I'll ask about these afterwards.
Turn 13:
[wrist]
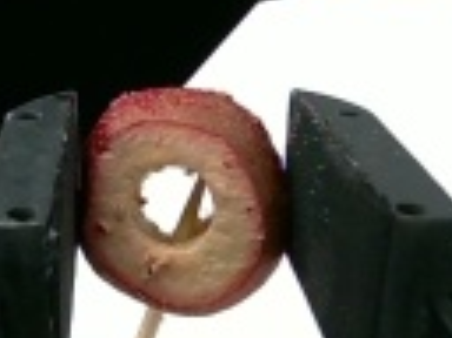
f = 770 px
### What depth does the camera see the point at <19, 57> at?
Looks like 1380 mm.

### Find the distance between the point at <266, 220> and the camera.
It's roughly 96 mm from the lens.

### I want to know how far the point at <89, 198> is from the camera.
Around 97 mm.

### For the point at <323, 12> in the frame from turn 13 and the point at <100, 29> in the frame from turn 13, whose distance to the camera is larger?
The point at <100, 29> in the frame from turn 13 is deeper.

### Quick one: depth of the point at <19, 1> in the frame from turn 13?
Estimated at 1374 mm.

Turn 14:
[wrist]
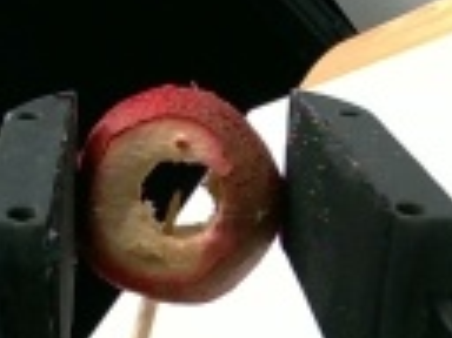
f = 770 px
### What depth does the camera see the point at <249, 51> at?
The camera is 1771 mm from the point at <249, 51>.

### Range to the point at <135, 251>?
That's 90 mm.

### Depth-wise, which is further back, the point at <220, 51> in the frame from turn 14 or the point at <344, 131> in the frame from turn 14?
The point at <220, 51> in the frame from turn 14 is farther.

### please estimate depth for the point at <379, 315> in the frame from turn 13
Roughly 80 mm.

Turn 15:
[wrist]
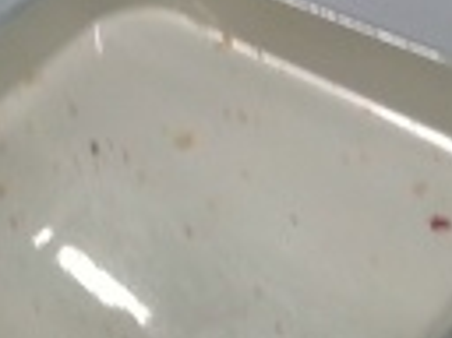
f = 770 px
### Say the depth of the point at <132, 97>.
Looks like 214 mm.

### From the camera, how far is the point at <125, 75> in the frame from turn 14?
Maybe 1581 mm.

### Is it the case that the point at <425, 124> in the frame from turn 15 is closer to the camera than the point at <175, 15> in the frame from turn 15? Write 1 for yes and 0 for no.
1

